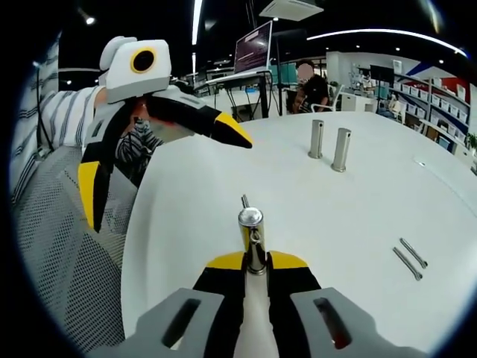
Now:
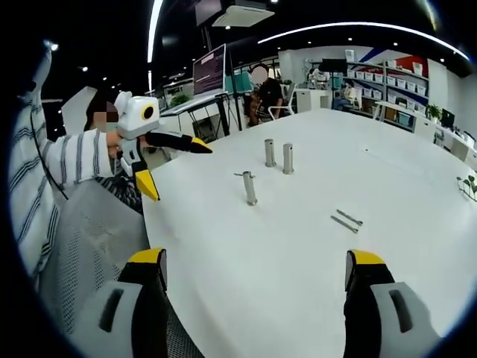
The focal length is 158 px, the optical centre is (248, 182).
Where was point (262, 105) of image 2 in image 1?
[307, 101]
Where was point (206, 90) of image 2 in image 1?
[248, 68]
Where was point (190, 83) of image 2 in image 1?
[235, 70]
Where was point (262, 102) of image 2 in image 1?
[307, 98]
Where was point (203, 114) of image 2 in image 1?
[244, 100]
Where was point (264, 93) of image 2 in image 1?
[309, 90]
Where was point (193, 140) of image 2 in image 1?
moved
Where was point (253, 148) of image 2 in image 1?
[293, 134]
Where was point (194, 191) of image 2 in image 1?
[207, 171]
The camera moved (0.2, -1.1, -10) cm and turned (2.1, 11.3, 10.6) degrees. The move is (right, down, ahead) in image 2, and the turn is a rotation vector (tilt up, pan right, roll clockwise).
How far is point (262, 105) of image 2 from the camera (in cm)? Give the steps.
Match in image 1: (307, 101)
Lens distortion: too large to triangulate
Depth by eye ~ 206.7 cm
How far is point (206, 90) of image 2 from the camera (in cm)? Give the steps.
Match in image 1: (248, 68)
Lens distortion: too large to triangulate
Depth by eye ~ 68.5 cm
